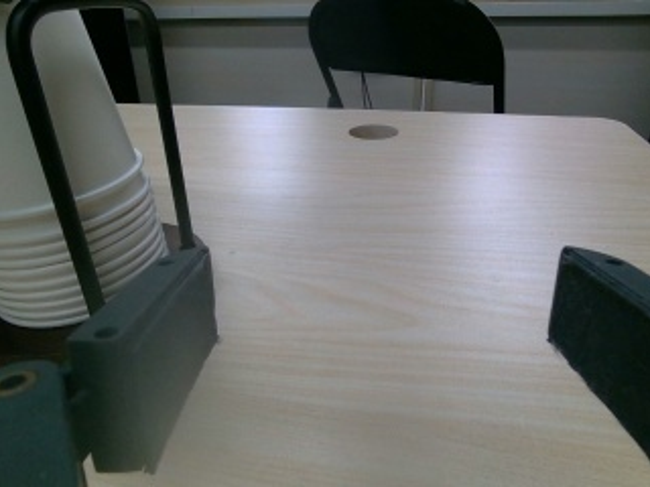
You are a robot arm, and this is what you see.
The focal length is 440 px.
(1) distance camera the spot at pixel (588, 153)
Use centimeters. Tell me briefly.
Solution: From where the picture was taken, the spot at pixel (588, 153) is about 36.8 centimeters away.
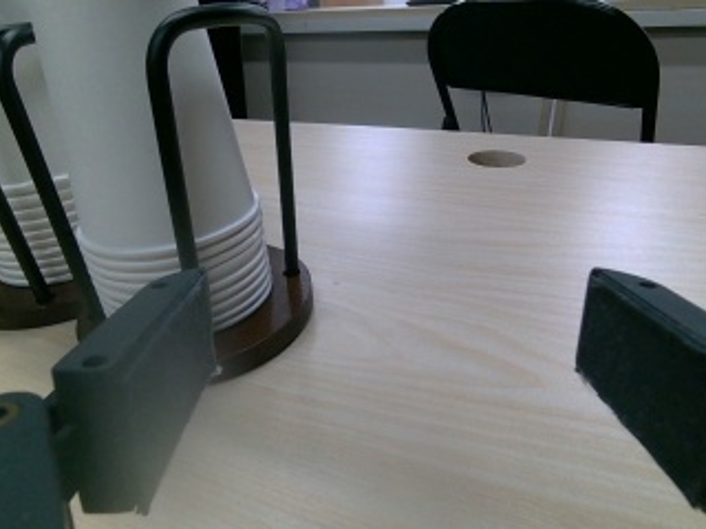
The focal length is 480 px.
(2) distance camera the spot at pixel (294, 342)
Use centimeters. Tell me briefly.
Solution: From where the picture was taken, the spot at pixel (294, 342) is about 21.1 centimeters away.
